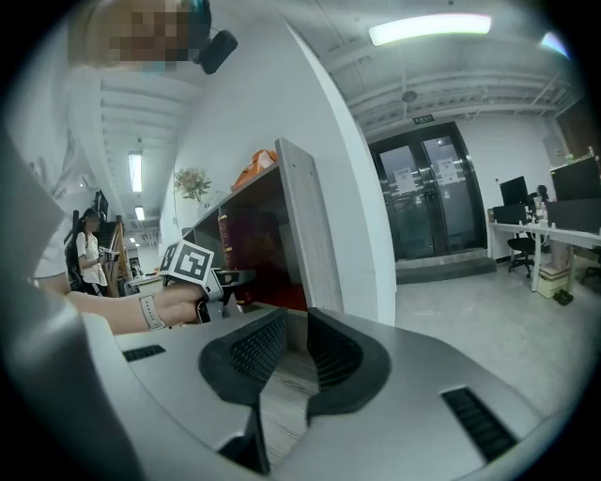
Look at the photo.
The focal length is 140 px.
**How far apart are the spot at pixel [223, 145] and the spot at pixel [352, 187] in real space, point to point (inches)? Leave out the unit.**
25.9

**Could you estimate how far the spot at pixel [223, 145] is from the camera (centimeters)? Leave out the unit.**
56.9

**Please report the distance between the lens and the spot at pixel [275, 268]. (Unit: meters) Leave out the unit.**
0.395

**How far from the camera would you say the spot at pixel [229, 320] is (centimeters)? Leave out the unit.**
7.9

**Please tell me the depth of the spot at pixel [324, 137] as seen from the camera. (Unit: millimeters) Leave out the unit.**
309

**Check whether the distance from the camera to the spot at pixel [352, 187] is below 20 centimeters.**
nope

